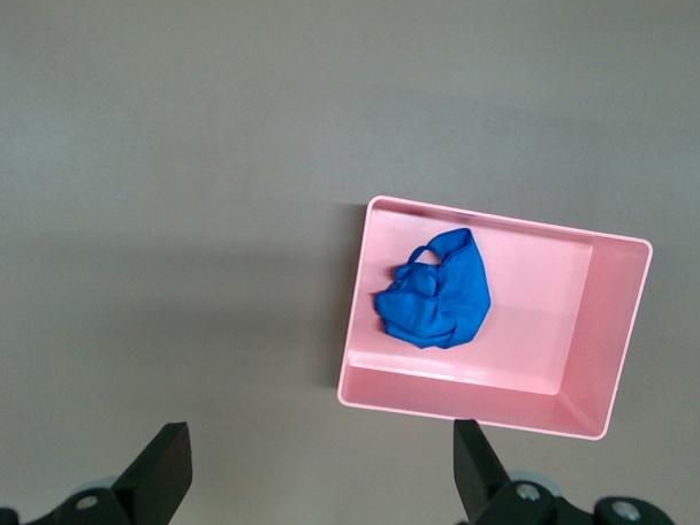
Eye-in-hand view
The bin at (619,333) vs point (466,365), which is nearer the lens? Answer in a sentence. Out of the bin at (619,333) and point (466,365), closest to the camera is the bin at (619,333).
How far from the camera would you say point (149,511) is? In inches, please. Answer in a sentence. The depth of point (149,511) is 4.7in.
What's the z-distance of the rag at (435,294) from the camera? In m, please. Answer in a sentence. The depth of the rag at (435,294) is 0.558m.
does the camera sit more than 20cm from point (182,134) Yes
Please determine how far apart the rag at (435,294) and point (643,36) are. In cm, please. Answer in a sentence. The rag at (435,294) and point (643,36) sit about 41.3cm from each other.
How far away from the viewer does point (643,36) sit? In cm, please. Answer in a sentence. The camera sees point (643,36) at a depth of 55.3cm.
